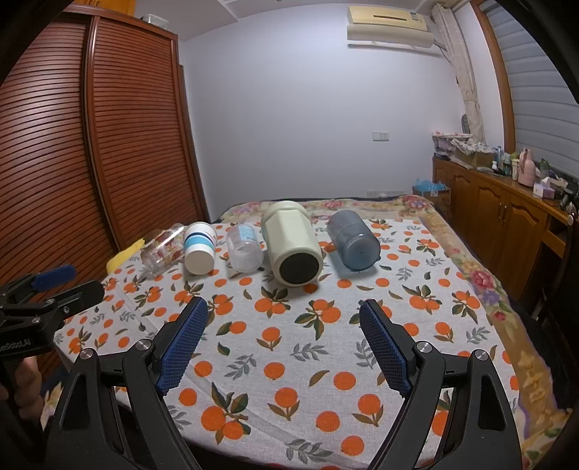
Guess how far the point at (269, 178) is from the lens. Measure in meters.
2.272 meters
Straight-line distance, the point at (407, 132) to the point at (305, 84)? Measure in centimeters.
109.6 centimeters
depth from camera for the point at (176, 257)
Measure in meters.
0.400 meters
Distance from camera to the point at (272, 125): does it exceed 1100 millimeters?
yep
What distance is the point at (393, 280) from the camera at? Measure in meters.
0.290 meters
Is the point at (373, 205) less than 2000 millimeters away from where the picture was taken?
yep
